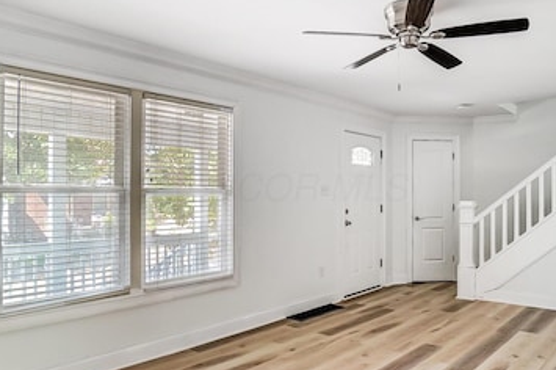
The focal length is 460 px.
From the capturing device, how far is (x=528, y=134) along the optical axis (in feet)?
19.7

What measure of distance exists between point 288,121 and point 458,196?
10.4 feet

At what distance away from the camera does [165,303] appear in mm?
3809

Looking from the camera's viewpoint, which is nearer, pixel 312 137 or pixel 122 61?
pixel 122 61

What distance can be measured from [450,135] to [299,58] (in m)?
3.58

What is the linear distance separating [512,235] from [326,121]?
295cm

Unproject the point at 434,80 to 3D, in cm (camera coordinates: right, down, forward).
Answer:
(156, -103, 450)

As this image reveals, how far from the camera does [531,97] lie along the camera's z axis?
5.19m

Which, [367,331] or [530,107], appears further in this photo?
[530,107]

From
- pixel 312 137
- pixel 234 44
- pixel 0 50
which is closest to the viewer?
pixel 0 50

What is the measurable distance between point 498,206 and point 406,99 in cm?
179

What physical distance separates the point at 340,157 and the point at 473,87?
168 cm

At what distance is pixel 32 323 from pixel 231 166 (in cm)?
198

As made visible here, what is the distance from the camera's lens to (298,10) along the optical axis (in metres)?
2.86

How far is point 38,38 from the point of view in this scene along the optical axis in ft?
10.4

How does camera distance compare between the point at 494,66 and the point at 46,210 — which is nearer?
the point at 46,210

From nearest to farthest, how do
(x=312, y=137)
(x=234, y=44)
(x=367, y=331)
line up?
(x=234, y=44) → (x=367, y=331) → (x=312, y=137)

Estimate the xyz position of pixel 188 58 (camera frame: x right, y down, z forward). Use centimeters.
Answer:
(-72, -104, 389)

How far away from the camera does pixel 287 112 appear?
4.87m

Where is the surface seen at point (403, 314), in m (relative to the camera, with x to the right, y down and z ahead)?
(1.35, 1.38, 4.87)

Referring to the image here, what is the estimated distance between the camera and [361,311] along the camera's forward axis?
5.04 metres

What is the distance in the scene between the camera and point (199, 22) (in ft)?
10.3

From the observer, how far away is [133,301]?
11.8 ft
